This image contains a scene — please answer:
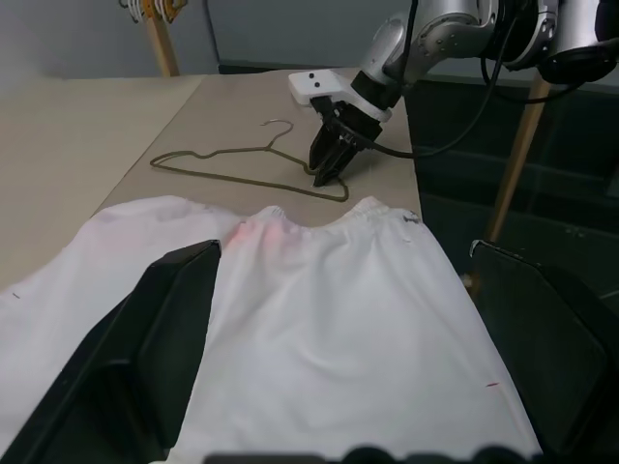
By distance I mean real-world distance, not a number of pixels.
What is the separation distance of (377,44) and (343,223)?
19.0 centimetres

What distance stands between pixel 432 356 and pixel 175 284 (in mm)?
245

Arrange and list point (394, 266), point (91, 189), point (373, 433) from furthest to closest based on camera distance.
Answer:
1. point (91, 189)
2. point (394, 266)
3. point (373, 433)

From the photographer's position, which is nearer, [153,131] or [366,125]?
[366,125]

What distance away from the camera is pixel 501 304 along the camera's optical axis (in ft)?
0.293

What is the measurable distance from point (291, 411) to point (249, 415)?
2.8cm

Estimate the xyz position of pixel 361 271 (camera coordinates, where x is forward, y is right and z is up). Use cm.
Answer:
(34.6, 4.9, -3.3)

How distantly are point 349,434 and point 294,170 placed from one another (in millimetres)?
323

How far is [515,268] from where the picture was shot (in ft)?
0.280

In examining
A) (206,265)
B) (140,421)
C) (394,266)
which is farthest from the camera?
(394,266)

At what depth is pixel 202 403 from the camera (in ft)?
0.851

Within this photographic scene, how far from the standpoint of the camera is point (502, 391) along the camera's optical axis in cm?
25.1

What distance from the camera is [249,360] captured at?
28.1 centimetres

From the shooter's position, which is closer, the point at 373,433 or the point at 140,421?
the point at 140,421

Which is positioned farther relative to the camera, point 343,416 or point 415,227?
point 415,227

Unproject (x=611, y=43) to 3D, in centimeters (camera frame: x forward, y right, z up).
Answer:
(31.4, 25.4, 15.9)

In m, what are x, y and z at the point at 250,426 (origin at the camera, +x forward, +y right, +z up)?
(0.250, -0.037, -0.127)

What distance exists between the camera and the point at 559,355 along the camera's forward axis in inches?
2.75

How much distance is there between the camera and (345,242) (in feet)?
1.214

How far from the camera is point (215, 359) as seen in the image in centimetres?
28.1

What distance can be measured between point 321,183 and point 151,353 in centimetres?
40.1

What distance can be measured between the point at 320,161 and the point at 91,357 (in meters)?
0.409

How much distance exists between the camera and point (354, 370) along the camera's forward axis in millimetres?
274
